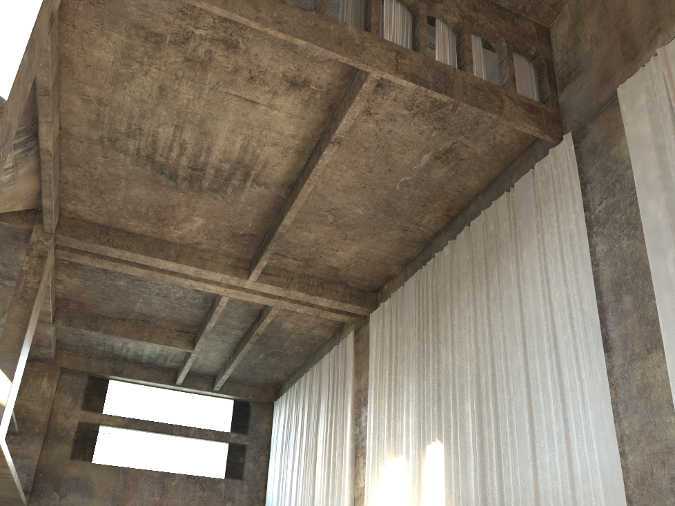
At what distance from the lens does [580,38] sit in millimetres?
11129

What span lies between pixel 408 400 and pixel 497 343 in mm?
3270

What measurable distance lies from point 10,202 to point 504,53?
10286mm

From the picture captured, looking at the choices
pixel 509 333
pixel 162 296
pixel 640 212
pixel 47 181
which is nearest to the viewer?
pixel 640 212

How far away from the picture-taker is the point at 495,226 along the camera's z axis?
1172 centimetres

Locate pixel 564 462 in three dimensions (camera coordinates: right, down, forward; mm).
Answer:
(3232, 2957, 8288)

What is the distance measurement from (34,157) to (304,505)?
1179 cm

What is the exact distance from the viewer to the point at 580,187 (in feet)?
32.7

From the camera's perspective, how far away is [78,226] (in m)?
14.4

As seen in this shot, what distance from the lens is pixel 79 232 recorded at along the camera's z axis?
14.3m

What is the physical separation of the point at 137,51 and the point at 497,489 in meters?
9.16

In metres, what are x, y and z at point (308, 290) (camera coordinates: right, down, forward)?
(-0.77, 0.98, 15.97)

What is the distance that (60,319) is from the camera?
1844 centimetres

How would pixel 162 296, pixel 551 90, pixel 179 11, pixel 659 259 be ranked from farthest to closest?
pixel 162 296, pixel 551 90, pixel 179 11, pixel 659 259

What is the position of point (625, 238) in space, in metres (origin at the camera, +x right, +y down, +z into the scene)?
(4.10, -0.20, 8.71)

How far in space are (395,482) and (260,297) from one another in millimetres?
6129

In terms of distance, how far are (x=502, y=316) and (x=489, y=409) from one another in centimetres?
165

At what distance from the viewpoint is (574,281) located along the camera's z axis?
30.1 ft

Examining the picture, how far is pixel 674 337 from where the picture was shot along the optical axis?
7255 millimetres

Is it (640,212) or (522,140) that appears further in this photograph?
(522,140)

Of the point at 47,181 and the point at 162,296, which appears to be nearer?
the point at 47,181

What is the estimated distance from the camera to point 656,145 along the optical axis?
8.47 metres

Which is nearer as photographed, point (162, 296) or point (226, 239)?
point (226, 239)
